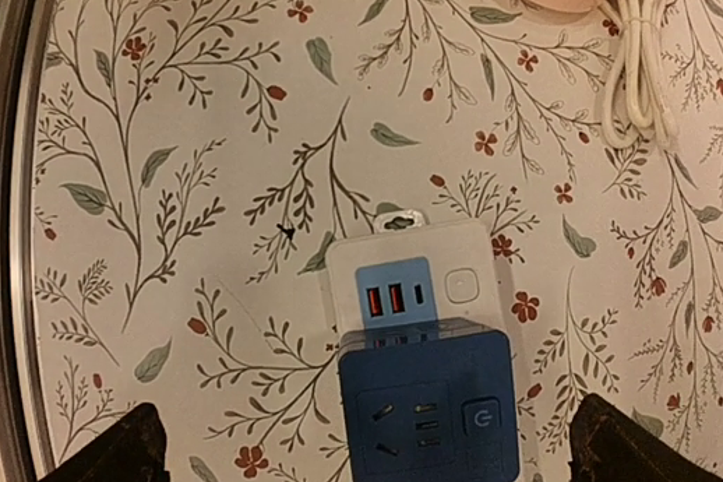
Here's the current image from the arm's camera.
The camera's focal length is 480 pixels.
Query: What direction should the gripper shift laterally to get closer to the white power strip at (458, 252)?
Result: right
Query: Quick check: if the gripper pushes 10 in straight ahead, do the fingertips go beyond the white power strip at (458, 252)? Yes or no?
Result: Yes
